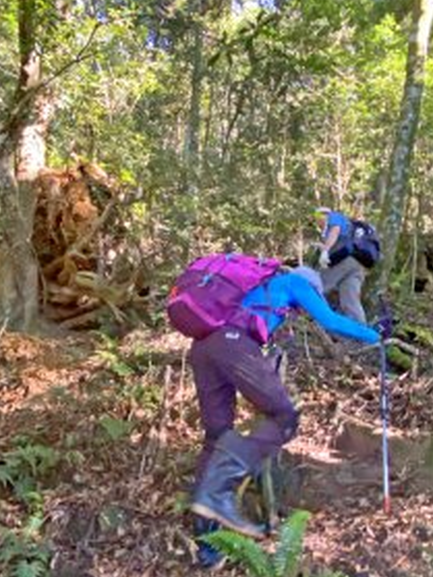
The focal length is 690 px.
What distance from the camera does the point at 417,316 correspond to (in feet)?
27.5

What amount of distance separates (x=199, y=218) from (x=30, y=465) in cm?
546

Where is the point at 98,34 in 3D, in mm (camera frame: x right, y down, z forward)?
(-1512, -3249, 8705)

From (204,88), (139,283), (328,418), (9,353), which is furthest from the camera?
(204,88)

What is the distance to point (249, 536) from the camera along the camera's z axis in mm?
4480

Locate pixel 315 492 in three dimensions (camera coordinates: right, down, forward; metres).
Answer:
(0.73, 1.51, 5.10)

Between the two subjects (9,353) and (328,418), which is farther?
(9,353)

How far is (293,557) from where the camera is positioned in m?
3.91

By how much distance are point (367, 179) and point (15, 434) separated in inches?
507

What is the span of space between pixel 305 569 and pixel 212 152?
1128 cm

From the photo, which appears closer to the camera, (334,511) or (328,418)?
(334,511)

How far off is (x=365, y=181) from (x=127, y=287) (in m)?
10.1

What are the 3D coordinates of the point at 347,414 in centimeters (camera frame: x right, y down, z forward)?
(116, 111, 611)

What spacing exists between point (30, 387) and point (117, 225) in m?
2.80

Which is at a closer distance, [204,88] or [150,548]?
[150,548]

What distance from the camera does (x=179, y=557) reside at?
455 cm

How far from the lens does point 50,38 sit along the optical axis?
26.3 feet

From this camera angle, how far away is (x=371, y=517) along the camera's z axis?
182 inches

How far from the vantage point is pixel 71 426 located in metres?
5.82

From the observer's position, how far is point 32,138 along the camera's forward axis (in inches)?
341

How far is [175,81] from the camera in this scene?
15.3 metres

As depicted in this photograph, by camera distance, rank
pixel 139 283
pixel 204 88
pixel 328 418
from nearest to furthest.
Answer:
pixel 328 418
pixel 139 283
pixel 204 88

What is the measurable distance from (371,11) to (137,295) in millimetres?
8242
